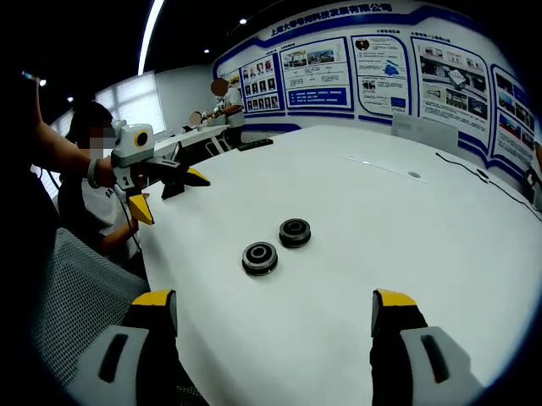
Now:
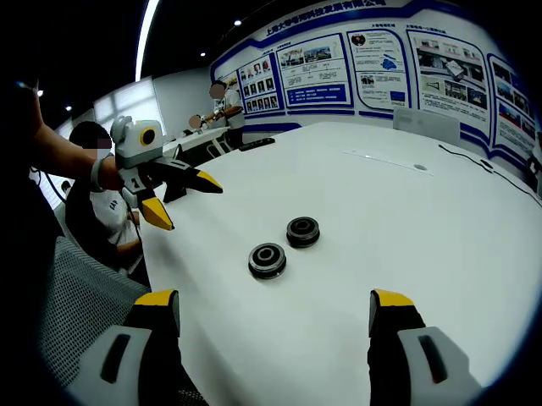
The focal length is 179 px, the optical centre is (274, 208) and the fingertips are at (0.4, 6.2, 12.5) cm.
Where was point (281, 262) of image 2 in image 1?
[272, 260]
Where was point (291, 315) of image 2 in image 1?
[282, 310]
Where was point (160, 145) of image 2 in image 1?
[152, 146]
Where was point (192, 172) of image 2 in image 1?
[182, 171]
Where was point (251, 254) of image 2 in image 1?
[245, 251]
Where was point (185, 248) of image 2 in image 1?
[180, 243]
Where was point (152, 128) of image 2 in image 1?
[145, 131]
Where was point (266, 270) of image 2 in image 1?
[258, 267]
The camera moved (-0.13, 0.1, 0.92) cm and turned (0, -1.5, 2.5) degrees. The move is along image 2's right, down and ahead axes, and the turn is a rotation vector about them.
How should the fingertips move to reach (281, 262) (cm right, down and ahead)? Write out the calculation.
In image 1: (272, 260)
Lens distortion: small
Corrected for the turn = (272, 260) rotated by (0, 1.5, -2.5) degrees = (279, 260)
Disparity in x = 279 - 281 = -2 px, too small to triangulate
Depth by eye ≈ 18.6 cm
Right of the camera ≈ 0.7 cm
Down from the camera ≈ 5.8 cm
From the fingertips = (right, down, depth) - fingertips = (0.7, 5.8, 18.6) - (0.4, 6.2, 12.5) = (0.3, -0.4, 6.1) cm
If I closed now, would that point be between the fingertips? no
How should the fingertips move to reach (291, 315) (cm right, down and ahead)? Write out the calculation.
In image 1: (282, 310)
Lens distortion: too large to triangulate
Depth by eye ≈ 14.8 cm
Right of the camera ≈ 1.7 cm
Down from the camera ≈ 10.1 cm
From the fingertips = (right, down, depth) - fingertips = (1.7, 10.1, 14.8) - (0.4, 6.2, 12.5) = (1.3, 3.9, 2.3) cm
If I closed now, would that point be between the fingertips? no
